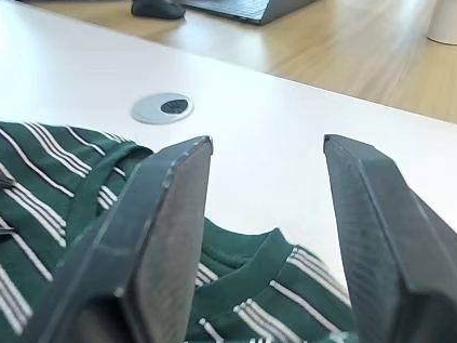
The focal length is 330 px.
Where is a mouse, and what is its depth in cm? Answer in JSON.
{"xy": [155, 4], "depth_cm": 58.3}
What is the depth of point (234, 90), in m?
0.385
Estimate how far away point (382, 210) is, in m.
0.062
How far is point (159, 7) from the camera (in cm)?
58.4
